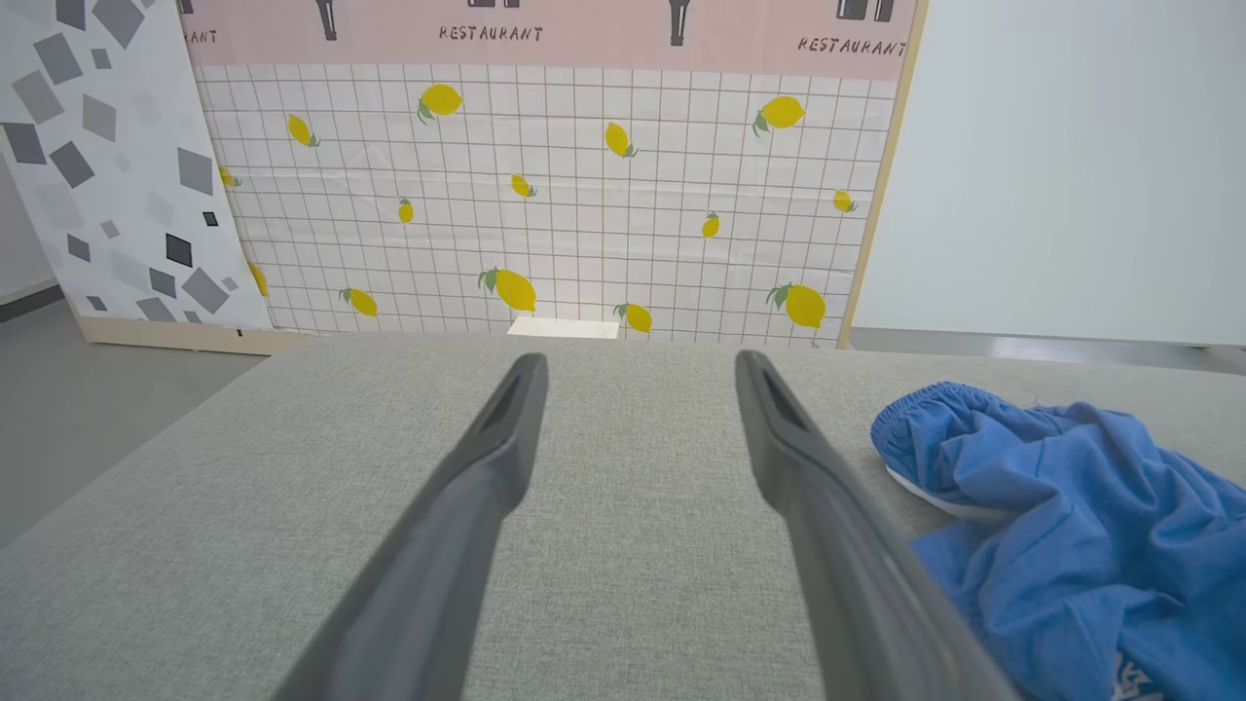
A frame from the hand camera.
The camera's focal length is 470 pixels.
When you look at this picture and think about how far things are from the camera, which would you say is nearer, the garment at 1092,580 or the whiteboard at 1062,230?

the garment

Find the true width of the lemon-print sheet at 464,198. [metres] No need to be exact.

0.45 metres

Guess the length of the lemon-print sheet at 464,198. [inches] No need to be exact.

48 inches

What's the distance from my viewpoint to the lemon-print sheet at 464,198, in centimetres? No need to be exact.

89 centimetres

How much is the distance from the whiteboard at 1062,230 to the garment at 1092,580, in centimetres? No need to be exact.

117 centimetres

